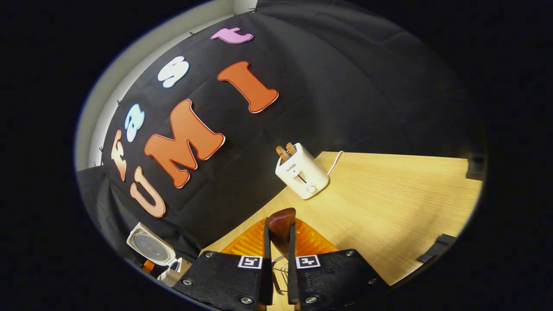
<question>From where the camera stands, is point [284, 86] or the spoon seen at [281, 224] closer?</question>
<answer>The spoon seen at [281, 224]</answer>
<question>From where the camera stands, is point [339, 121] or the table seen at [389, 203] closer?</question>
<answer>The table seen at [389, 203]</answer>
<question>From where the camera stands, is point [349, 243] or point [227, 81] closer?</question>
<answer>Point [349, 243]</answer>
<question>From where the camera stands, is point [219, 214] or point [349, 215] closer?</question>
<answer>Point [349, 215]</answer>
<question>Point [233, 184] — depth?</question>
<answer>61.0 cm</answer>
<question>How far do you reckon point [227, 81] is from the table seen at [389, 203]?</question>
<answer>75.1 cm</answer>
